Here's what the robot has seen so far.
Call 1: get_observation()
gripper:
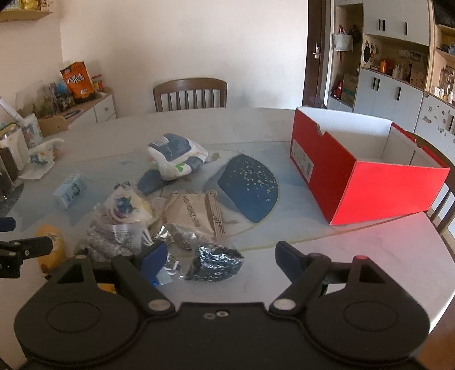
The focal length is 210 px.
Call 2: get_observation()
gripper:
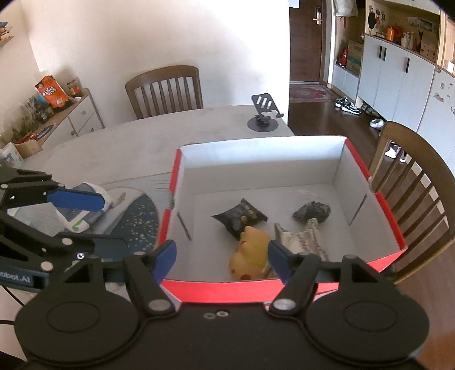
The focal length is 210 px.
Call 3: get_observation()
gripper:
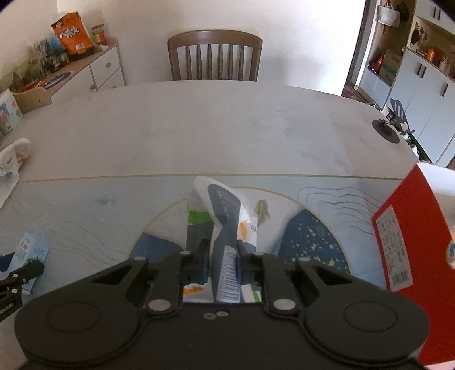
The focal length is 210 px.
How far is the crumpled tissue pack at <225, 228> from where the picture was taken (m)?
0.128

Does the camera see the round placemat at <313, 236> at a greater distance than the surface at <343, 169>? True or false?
false

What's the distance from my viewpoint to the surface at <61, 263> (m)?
0.192

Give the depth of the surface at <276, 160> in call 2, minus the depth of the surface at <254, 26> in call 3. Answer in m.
-0.455

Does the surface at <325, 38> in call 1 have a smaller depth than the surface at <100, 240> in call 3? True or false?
false

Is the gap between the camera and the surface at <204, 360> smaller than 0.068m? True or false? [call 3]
true

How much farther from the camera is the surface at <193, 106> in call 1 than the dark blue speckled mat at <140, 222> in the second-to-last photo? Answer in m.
0.897

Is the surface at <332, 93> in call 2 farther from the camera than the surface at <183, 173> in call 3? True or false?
true

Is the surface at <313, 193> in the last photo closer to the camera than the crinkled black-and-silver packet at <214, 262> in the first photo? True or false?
false

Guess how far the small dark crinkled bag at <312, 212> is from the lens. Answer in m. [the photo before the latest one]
0.309

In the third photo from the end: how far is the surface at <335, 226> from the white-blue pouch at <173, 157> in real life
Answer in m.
0.281

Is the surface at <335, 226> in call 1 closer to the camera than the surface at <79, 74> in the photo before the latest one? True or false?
true

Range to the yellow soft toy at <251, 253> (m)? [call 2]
0.259

